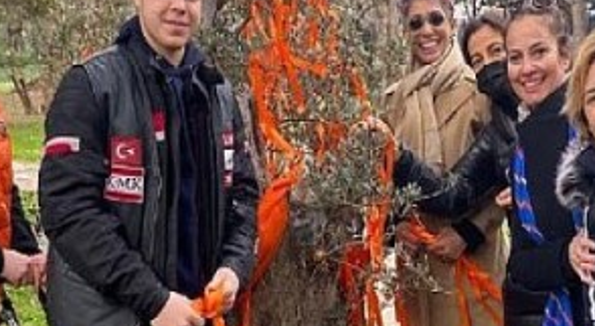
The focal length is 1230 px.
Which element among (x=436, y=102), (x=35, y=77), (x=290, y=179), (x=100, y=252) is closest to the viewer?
(x=100, y=252)

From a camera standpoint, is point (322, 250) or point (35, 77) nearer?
point (322, 250)

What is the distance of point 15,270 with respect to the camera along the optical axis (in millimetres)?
3327

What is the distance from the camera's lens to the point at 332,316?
146 inches

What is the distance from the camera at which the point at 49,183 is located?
2.93 meters

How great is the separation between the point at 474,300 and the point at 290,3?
1.17 meters

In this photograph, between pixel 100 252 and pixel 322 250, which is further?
pixel 322 250

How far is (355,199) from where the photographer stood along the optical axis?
11.3 feet

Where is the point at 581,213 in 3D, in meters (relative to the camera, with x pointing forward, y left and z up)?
(3.05, -0.71, -0.13)

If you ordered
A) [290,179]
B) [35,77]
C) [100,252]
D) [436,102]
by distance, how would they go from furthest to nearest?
[35,77] → [436,102] → [290,179] → [100,252]

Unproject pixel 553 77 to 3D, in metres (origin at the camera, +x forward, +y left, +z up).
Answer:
(3.49, -0.73, 0.24)

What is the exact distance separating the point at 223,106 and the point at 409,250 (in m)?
1.01

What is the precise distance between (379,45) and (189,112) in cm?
83

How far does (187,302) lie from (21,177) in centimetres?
1409

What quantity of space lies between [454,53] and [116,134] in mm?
1540

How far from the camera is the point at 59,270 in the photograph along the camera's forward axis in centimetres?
306

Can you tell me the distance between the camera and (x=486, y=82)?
12.7 ft

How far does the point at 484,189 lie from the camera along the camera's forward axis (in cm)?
387

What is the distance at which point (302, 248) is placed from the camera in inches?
141

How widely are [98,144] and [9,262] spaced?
582 millimetres

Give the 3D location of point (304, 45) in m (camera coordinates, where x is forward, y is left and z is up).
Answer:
(3.55, -0.02, 0.34)

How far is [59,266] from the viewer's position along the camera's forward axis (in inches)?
120

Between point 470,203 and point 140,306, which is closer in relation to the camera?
point 140,306
